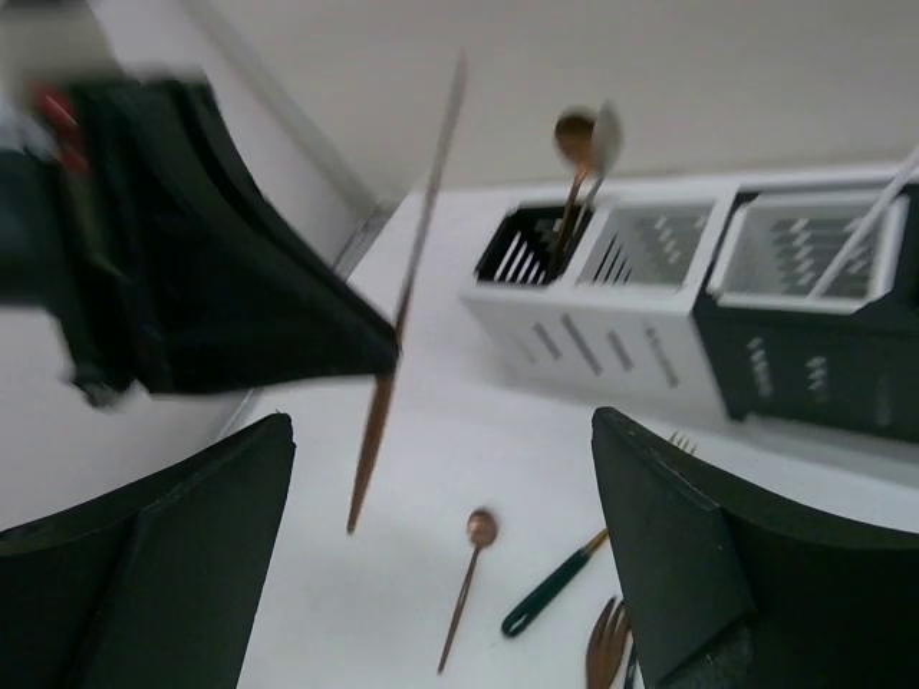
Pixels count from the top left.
### For 'the gripper does not have the brown fork at column 610, row 630 on its ___ side' to be inaccurate in the camera view, which word goes in the blank, right or left?
Right.

### As the wrist camera sees it, which direction, left or right, brings the gripper toward contact with the brown fork at column 610, row 630?
Right.

